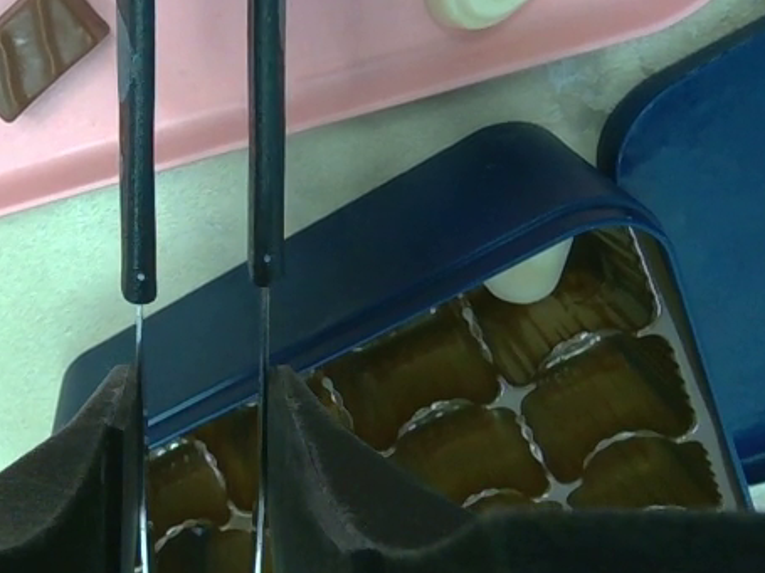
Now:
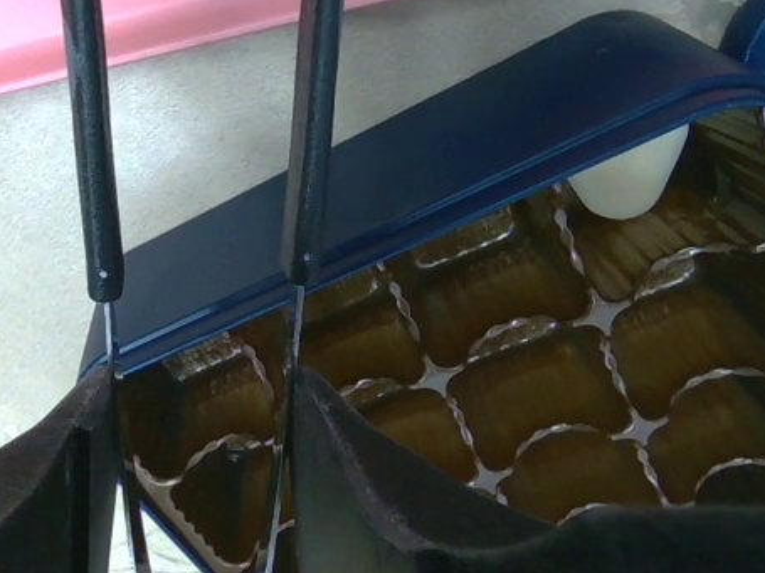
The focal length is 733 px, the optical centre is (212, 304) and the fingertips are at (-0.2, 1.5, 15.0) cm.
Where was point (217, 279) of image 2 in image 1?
[182, 373]
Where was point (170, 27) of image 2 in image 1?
[108, 162]
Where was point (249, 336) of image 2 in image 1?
[201, 436]
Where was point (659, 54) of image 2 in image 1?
[537, 173]
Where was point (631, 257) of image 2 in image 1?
[535, 341]
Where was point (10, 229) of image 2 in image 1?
out of view
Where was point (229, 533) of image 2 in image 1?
out of view
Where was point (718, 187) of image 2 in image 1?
[605, 272]
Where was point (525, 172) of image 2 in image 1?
[428, 287]
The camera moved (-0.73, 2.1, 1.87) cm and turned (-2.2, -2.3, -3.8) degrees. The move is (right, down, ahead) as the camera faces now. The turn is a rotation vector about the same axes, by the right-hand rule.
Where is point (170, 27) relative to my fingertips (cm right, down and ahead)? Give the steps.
Same point in image 1: (108, 162)
Lens distortion: small
Without the rotation = (108, 162) rotated by (2.2, 2.3, 3.8) degrees = (148, 128)
Disparity in y = 128 - 27 = 101 px
Pixels from centre = 128 - 304 = -176 px
Depth = (focal length * move down - pixels from centre * move ahead) / disparity = (733 * 2.1 - (-176) * 1.87) / 101 = (1539.3 - (-329.12)) / 101 = 1868.42 / 101 = 18.5 cm
Right of the camera = (x - centre x) * depth / focal length = (170 - 212) * 18.5 / 733 = -1.1 cm
Down from the camera = (y - centre y) * depth / focal length = (27 - 304) * 18.5 / 733 = -7.0 cm
Offset = (right, down, depth) - fingertips = (-1.1, -7.0, 18.5) - (-0.2, 1.5, 15.0) = (-0.9, -8.5, 3.5) cm
If I closed now, would that point be between the fingertips? no
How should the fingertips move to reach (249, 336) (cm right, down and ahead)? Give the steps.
Same point in image 1: (201, 436)
Lens distortion: small
Without the rotation = (201, 436) rotated by (2.2, 2.3, 3.8) degrees = (223, 407)
Disparity in y = 407 - 336 = 71 px
Pixels from centre = 407 - 304 = 103 px
Depth = (focal length * move down - pixels from centre * move ahead) / disparity = (733 * 2.1 - 103 * 1.87) / 71 = (1539.3 - 192.61) / 71 = 1346.69 / 71 = 19.0 cm
Right of the camera = (x - centre x) * depth / focal length = (249 - 212) * 19.0 / 733 = 1.0 cm
Down from the camera = (y - centre y) * depth / focal length = (336 - 304) * 19.0 / 733 = 0.8 cm
Offset = (right, down, depth) - fingertips = (1.0, 0.8, 19.0) - (-0.2, 1.5, 15.0) = (1.2, -0.7, 4.0) cm
If I closed now, would that point be between the fingertips? no
